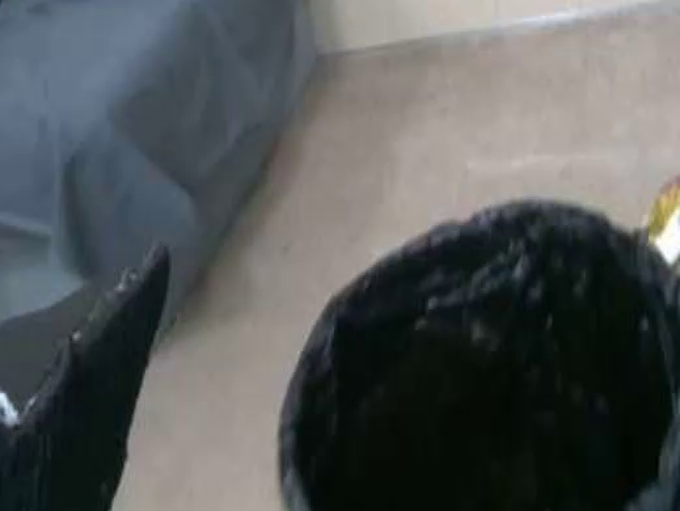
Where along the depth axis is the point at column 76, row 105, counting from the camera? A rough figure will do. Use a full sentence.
The point at column 76, row 105 appears at a camera distance of 77 cm.

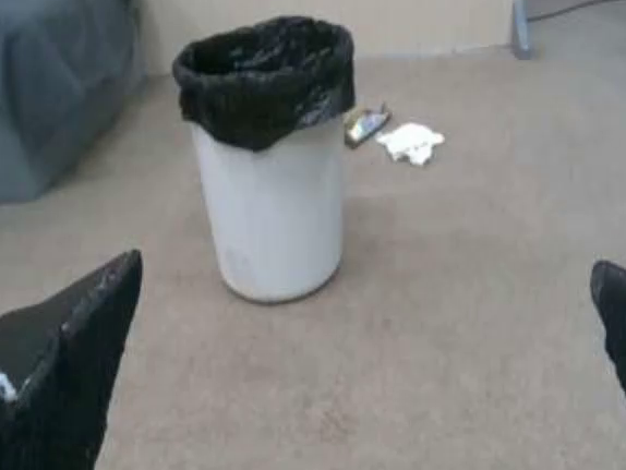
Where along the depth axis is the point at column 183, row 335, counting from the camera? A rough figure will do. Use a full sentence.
The point at column 183, row 335 appears at a camera distance of 73 cm.

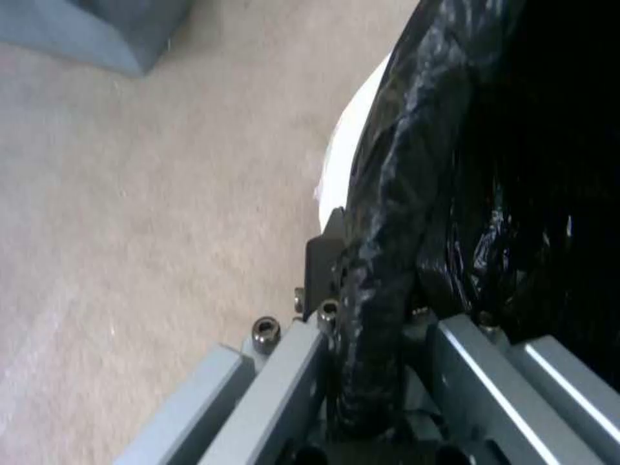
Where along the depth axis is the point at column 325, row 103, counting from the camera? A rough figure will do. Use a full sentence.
The point at column 325, row 103 appears at a camera distance of 57 cm.

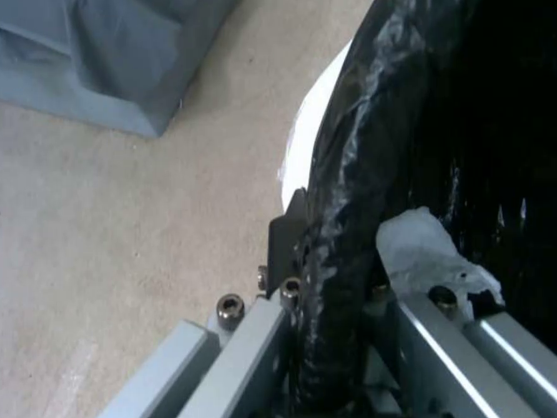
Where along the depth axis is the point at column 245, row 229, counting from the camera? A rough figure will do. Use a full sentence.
The point at column 245, row 229 appears at a camera distance of 53 cm.

